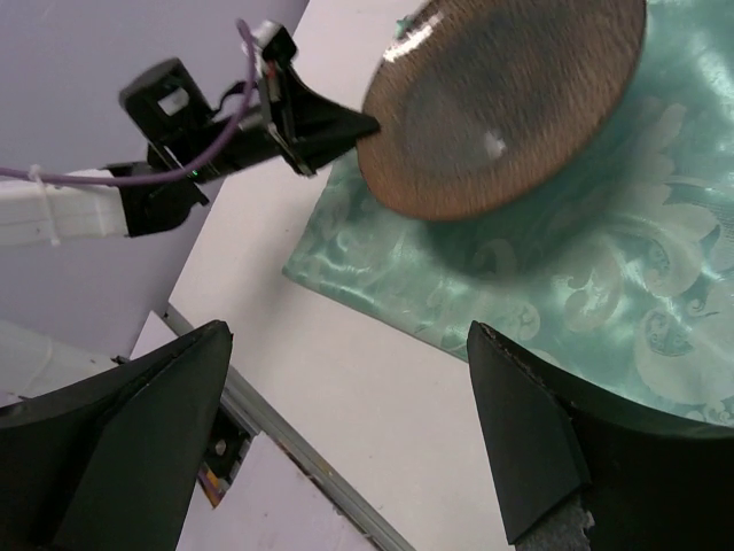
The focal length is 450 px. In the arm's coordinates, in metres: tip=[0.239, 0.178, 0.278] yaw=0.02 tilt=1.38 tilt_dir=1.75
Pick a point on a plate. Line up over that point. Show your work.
Plate: pixel (506, 105)
Going straight down, the gripper lands at: (580, 421)
Gap right in the image: about 0.013 m, ignoring height (the point only appears left of the landing spot because of the viewpoint)
Gap up in the image: about 0.232 m
Image right, in the arm's axes = (cos(yaw), sin(yaw)) = (cos(0.02), sin(0.02)) = (1.000, 0.020)
Image up, in the arm's axes = (-sin(yaw), cos(yaw)) = (-0.020, 1.000)
Move = gap right * image right + gap up * image up = 0.013 * (1.000, 0.020) + 0.232 * (-0.020, 1.000) = (0.008, 0.232) m
Target = tip + move = (0.239, 0.178) + (0.008, 0.232) = (0.247, 0.410) m
Length of the move = sqrt(0.008^2 + 0.232^2) = 0.232 m
Lined up to begin with (within 0.02 m)? 0.232 >= 0.02, so no
